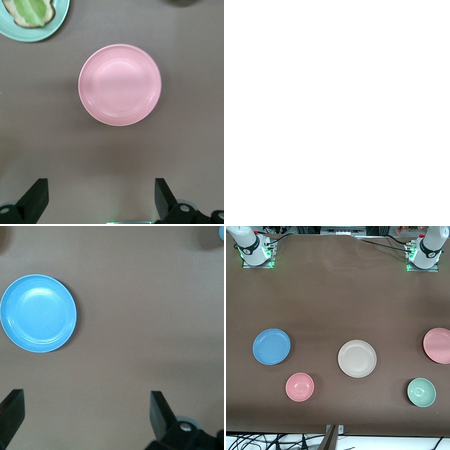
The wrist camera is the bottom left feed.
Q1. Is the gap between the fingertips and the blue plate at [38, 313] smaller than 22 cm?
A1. no

